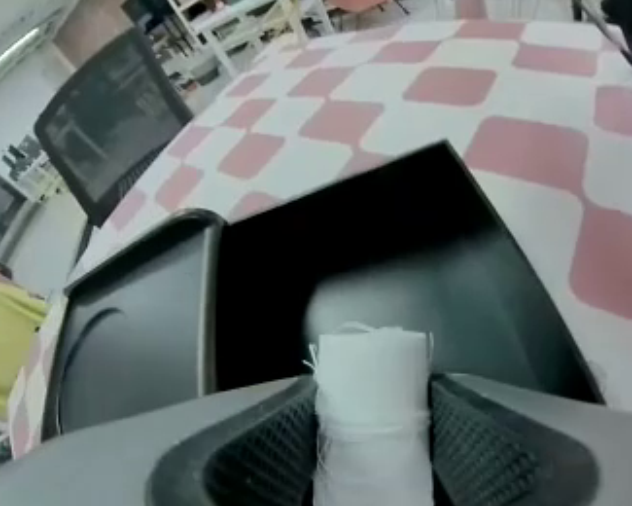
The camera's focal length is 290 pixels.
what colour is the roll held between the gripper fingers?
white
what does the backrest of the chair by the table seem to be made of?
mesh fabric in a plastic frame
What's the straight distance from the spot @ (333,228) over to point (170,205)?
28.0 centimetres
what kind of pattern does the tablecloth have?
it has a checkered pattern of pink and white squares with rounded corners.
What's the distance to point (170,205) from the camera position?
36.8 centimetres
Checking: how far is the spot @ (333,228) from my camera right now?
17.5 centimetres
